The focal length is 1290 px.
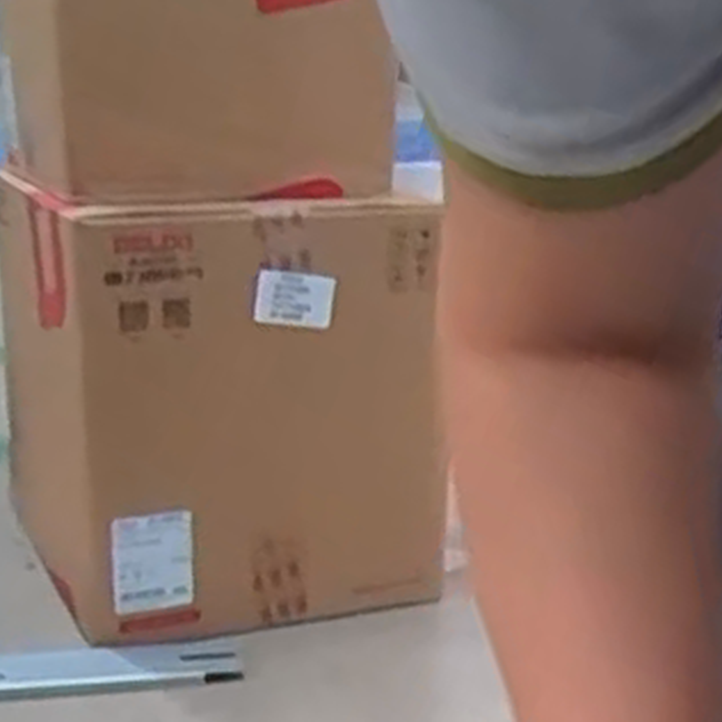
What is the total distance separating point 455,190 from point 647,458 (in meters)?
0.097

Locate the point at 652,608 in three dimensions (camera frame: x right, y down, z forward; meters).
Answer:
(0.084, 0.071, 0.367)

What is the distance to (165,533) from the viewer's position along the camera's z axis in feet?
4.071

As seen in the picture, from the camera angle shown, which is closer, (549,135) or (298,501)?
(549,135)

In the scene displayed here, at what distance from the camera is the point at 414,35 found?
0.316m

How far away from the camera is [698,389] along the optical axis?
393 mm

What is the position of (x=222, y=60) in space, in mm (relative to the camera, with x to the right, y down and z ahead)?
(-133, -286, 1272)

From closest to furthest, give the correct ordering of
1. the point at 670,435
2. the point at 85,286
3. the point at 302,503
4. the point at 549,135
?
the point at 549,135
the point at 670,435
the point at 85,286
the point at 302,503

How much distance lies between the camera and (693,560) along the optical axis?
0.377 m

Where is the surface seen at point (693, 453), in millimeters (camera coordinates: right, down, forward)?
(99, 28, 387)

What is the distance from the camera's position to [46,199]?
1.295 meters

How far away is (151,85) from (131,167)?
0.078 metres

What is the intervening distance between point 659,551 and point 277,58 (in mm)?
1008

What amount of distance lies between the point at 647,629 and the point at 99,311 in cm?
89.7

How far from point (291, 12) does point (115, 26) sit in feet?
0.593

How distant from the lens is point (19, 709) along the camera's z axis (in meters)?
1.155

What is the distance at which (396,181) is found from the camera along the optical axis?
142.4cm

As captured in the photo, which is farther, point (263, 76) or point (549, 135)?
point (263, 76)

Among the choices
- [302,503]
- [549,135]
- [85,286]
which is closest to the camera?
[549,135]

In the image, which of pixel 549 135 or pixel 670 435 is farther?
pixel 670 435

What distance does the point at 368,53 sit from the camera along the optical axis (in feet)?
4.520

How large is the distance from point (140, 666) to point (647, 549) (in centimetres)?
92.6

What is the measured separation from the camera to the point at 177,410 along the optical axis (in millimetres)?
1233
